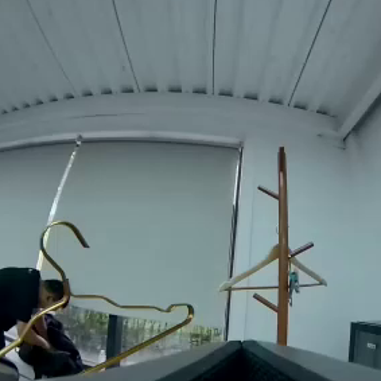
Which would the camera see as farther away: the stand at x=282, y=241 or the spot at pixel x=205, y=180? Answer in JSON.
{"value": "spot at pixel x=205, y=180"}
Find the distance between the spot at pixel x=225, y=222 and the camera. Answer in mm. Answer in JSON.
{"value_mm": 1667}
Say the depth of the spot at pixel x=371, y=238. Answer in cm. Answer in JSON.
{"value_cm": 112.1}
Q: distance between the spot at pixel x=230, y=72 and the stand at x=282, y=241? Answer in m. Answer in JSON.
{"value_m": 1.705}
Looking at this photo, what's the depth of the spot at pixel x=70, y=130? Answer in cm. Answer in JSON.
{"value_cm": 229.4}
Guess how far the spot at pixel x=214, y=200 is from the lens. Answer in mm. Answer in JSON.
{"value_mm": 1778}
